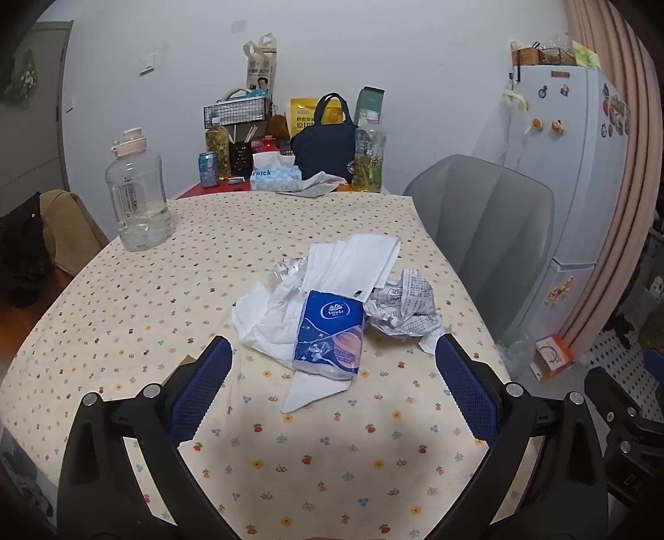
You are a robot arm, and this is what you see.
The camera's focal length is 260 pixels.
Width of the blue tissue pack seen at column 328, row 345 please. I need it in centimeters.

5.4 cm

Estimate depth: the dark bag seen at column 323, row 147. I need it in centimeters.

70.6 cm

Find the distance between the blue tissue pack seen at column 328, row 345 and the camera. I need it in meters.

0.194 m

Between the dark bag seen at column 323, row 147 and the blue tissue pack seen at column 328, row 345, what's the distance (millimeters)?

661 mm

